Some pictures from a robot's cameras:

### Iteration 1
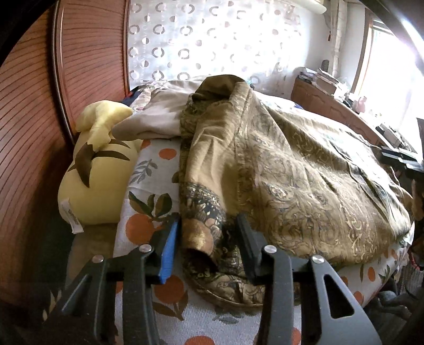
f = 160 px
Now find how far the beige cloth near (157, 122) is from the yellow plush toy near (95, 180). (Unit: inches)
6.5 inches
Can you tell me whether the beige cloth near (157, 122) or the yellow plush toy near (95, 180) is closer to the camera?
the beige cloth
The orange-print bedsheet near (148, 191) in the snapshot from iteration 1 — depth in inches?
5.5 inches
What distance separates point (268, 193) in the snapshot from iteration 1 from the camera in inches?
4.8 inches

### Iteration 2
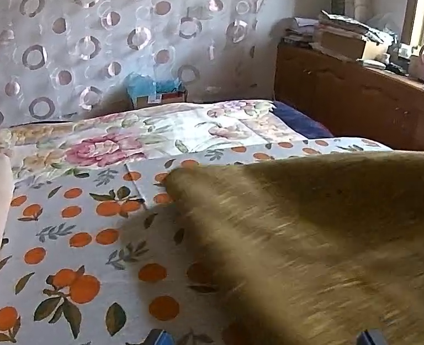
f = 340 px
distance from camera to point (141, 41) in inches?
73.9 inches
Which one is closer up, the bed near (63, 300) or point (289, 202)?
the bed near (63, 300)
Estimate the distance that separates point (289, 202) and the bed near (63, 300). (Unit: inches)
7.0 inches

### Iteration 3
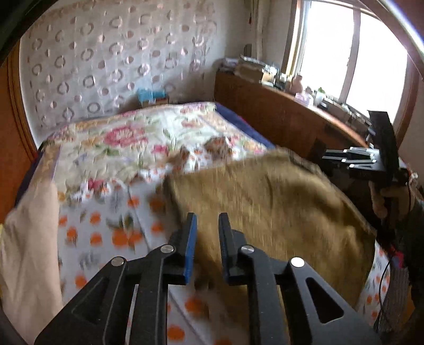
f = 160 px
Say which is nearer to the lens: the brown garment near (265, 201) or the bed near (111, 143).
the brown garment
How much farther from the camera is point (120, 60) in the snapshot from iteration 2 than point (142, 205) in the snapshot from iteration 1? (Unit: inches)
68.9 inches
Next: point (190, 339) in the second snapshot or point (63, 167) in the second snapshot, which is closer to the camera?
point (190, 339) in the second snapshot
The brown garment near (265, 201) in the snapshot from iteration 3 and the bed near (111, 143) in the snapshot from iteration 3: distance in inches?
32.9 inches
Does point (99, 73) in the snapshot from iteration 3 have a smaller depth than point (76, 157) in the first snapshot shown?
nope
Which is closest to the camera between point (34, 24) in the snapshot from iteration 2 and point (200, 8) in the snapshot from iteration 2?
point (34, 24) in the snapshot from iteration 2
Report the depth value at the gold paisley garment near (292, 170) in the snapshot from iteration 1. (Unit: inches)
5.6 inches
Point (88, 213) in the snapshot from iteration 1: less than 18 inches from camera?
yep
